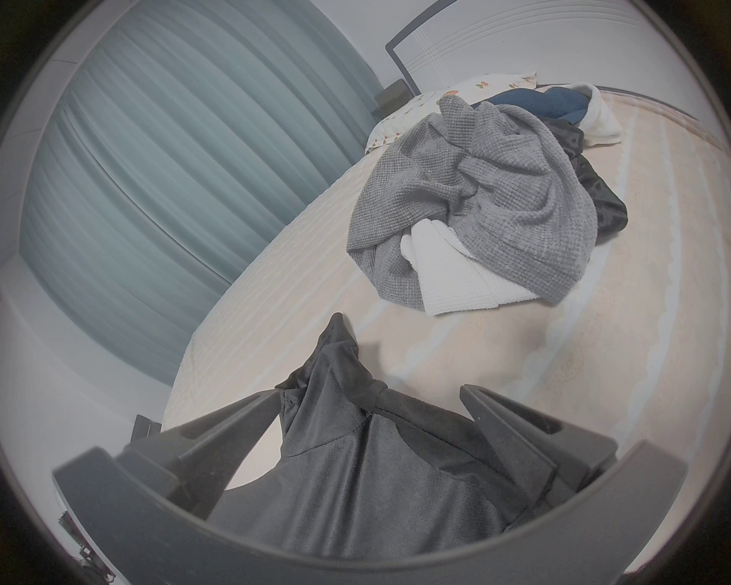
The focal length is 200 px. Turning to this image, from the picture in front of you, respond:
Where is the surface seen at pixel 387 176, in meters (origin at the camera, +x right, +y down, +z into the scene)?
(0.023, -0.117, 0.182)

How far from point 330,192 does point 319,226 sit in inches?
12.89

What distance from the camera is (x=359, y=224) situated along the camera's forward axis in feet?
0.697

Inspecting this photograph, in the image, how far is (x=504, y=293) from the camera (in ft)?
0.395

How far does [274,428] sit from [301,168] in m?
1.317

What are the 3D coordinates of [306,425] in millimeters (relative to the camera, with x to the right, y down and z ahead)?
(-56, 126, 162)

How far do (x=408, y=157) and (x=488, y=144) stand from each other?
82 mm

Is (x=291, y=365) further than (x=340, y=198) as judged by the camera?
No

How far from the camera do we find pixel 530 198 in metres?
0.099

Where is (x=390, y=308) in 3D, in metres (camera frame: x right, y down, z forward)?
(0.028, 0.017, 0.209)

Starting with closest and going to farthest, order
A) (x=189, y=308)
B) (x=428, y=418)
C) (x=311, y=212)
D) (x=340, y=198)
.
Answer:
1. (x=428, y=418)
2. (x=340, y=198)
3. (x=311, y=212)
4. (x=189, y=308)

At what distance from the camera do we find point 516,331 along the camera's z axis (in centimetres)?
12.2

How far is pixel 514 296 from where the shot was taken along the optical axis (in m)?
0.116

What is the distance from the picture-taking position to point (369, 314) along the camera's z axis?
0.223m

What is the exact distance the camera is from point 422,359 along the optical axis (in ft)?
0.511

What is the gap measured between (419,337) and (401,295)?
0.043 metres

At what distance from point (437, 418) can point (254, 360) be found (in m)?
0.329

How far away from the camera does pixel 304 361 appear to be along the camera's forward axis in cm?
23.9

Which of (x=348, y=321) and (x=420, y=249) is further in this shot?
(x=348, y=321)

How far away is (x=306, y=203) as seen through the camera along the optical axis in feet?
3.941

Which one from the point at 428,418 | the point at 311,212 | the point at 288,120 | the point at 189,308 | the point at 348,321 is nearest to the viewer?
the point at 428,418

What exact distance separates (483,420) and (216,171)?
1479 millimetres

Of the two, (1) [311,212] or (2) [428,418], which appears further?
(1) [311,212]
